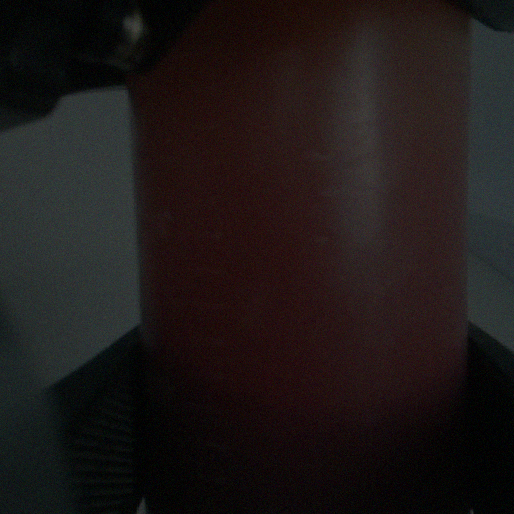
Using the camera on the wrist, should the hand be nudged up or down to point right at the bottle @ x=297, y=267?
up

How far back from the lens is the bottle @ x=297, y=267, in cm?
around 7.8 cm

